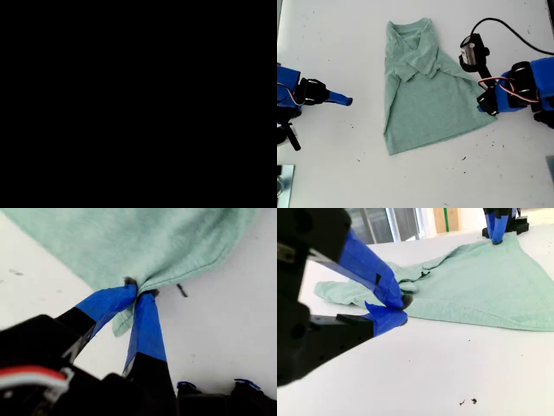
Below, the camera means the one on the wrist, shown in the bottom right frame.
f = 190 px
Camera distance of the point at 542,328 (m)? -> Roughly 0.220 meters from the viewpoint.
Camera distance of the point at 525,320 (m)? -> Roughly 0.237 meters from the viewpoint.
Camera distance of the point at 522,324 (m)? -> Roughly 0.233 meters from the viewpoint.
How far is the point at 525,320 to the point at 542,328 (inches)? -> They're about 0.8 inches apart.
